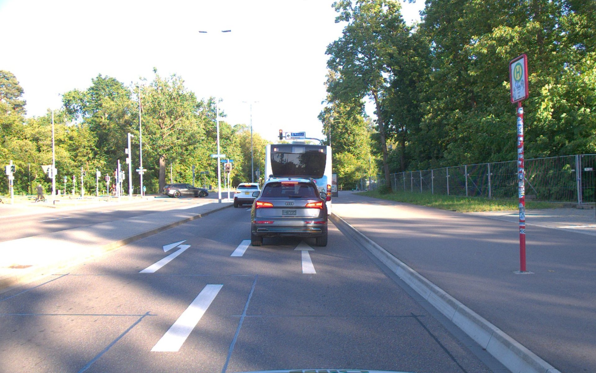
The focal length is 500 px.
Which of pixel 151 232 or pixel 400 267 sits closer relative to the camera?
pixel 400 267

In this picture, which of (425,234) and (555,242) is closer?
(555,242)

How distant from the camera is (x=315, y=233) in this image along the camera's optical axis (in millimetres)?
11579

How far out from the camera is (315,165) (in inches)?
735

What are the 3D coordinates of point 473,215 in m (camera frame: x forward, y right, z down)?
(18.18, 6.18, 1.11)

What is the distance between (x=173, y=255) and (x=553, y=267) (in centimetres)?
709

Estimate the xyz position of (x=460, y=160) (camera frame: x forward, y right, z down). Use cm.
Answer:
(3430, 1076, -148)

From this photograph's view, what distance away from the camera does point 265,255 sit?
35.2 feet

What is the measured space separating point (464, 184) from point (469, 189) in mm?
2596

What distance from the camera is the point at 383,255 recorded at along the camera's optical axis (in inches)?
409

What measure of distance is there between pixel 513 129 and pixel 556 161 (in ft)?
7.75

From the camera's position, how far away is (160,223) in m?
17.1

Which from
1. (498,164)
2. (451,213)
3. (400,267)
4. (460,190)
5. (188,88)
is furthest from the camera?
(188,88)

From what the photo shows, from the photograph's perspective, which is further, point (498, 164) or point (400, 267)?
point (498, 164)

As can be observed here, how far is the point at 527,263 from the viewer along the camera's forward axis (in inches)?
292

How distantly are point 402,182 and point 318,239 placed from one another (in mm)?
38953

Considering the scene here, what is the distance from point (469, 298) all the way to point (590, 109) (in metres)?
19.1

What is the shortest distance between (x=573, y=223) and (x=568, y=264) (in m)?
6.69

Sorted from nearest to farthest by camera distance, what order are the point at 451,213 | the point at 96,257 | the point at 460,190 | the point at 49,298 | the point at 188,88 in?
the point at 49,298 < the point at 96,257 < the point at 451,213 < the point at 460,190 < the point at 188,88

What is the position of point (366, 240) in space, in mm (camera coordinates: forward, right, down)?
(12792, 1615, 1379)

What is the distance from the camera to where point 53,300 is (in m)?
6.50

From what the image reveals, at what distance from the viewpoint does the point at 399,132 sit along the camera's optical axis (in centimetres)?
5302

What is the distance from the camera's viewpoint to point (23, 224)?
1862 cm
